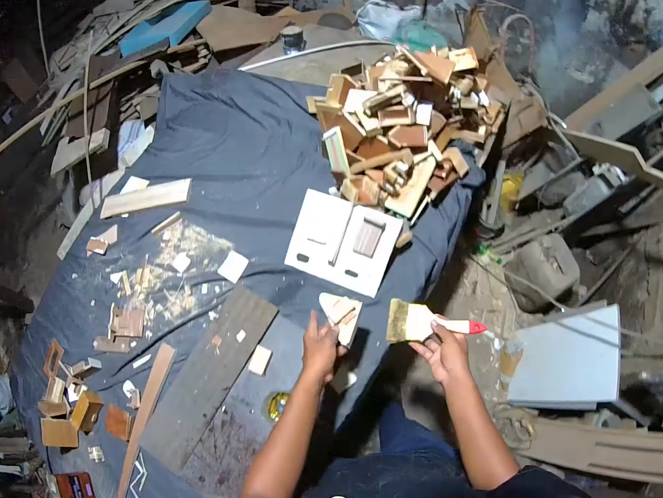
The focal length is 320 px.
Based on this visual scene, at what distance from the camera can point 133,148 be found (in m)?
1.58

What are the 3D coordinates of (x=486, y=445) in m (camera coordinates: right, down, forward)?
(0.237, 0.306, 0.375)

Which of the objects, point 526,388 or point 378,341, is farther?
point 526,388

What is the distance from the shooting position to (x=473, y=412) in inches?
16.68

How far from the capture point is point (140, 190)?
99.9cm

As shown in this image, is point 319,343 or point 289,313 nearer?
point 319,343

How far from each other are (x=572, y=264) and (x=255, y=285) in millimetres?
1349

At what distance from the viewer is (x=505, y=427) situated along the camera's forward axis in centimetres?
115.2

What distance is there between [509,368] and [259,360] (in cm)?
120.4

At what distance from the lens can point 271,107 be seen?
1086 mm

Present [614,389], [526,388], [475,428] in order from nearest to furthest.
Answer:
[475,428] < [614,389] < [526,388]

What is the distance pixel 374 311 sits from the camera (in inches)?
30.93

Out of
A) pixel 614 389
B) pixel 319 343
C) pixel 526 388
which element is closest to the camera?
pixel 319 343

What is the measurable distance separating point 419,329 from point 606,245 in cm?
158.1

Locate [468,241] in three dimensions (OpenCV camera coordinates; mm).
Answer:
(716, -48, 1539)

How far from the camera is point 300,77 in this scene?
3.864ft

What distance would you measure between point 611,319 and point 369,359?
0.94 meters

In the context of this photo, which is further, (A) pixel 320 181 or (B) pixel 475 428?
(A) pixel 320 181

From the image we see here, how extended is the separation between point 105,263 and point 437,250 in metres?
1.08

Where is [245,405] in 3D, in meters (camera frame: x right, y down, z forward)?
(-0.221, 0.382, 0.693)

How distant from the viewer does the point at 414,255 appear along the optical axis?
83.8 cm

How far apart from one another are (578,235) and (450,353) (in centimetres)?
154.8

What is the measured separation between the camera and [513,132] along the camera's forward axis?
1275 mm
